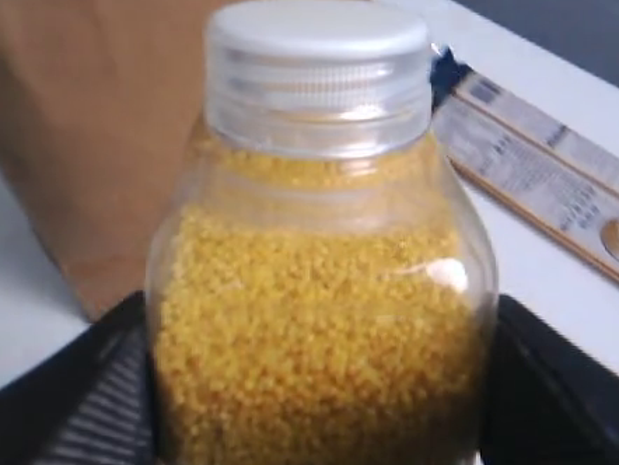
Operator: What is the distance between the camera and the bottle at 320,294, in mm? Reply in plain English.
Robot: 95 mm.
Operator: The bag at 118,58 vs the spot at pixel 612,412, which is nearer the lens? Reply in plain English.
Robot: That would be the spot at pixel 612,412.
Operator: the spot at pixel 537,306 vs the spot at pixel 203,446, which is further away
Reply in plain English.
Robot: That's the spot at pixel 537,306.
